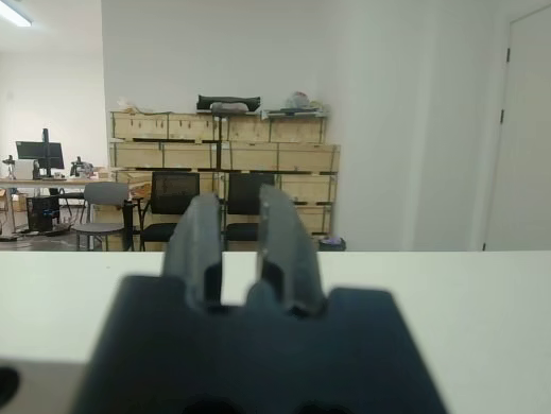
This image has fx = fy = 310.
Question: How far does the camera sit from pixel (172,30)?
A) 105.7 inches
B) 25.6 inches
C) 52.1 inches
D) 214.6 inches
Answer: A) 105.7 inches

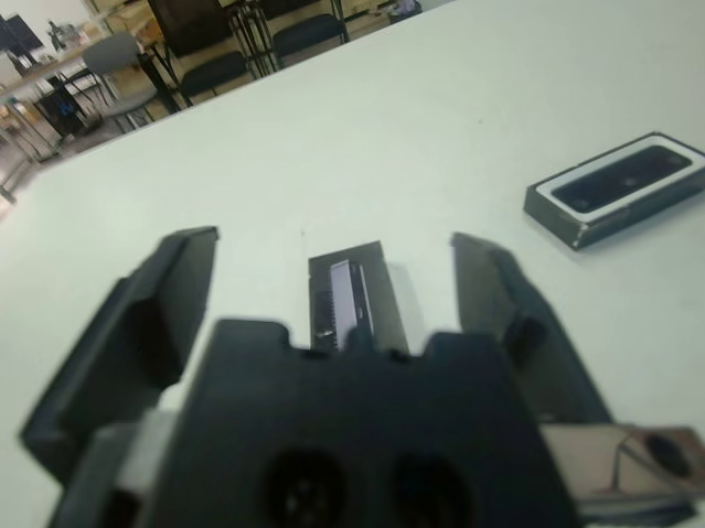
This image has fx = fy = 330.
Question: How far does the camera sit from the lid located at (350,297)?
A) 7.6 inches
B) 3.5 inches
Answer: A) 7.6 inches

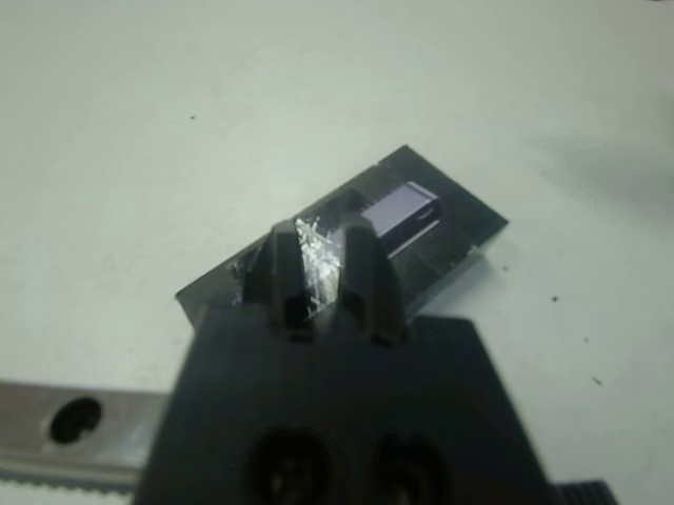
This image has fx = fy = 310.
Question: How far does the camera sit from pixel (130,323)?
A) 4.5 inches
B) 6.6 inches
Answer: A) 4.5 inches

